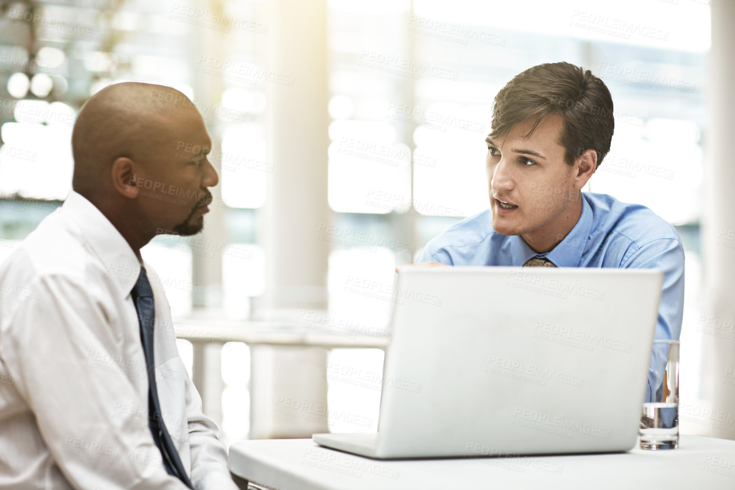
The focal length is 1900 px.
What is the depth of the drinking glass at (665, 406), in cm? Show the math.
Edges: (659, 340), (658, 449)
True span ≈ 15.8 cm
Span in the image = √((659 − 658)² + (449 − 340)²) = 109 px
Depth = focal length × true span ÷ span in the image = 1900 × 15.8 ÷ 109 = 275.4 cm
